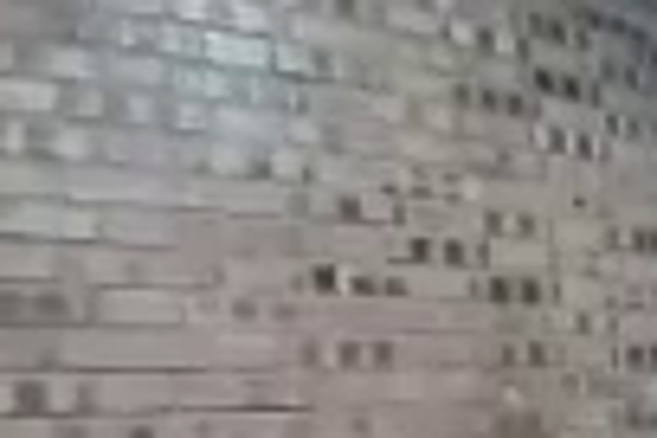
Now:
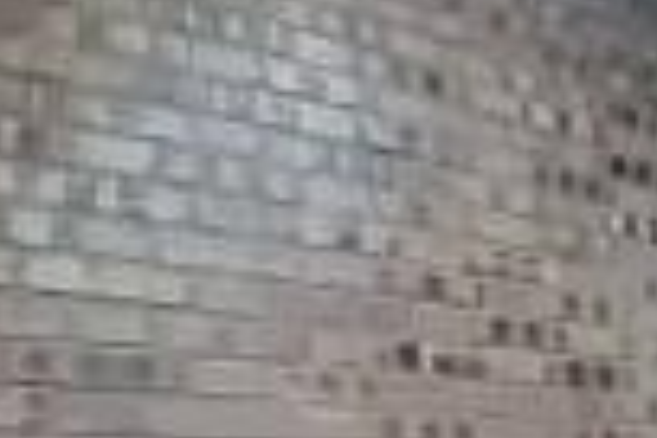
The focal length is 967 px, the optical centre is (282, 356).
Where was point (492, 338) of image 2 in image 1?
[412, 257]
